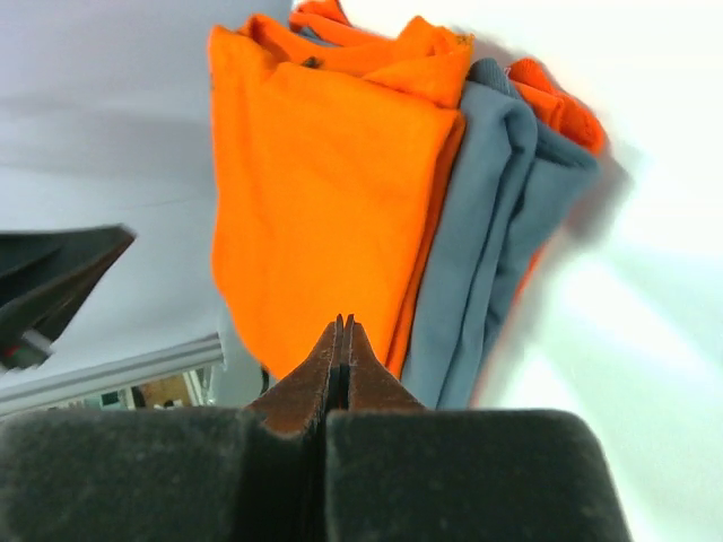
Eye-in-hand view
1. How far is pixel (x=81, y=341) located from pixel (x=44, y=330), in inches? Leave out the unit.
15.6
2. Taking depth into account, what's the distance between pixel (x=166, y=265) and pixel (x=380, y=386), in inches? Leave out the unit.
21.1
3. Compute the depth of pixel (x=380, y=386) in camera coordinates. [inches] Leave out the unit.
3.5
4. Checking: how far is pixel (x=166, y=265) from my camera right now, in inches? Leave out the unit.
22.1
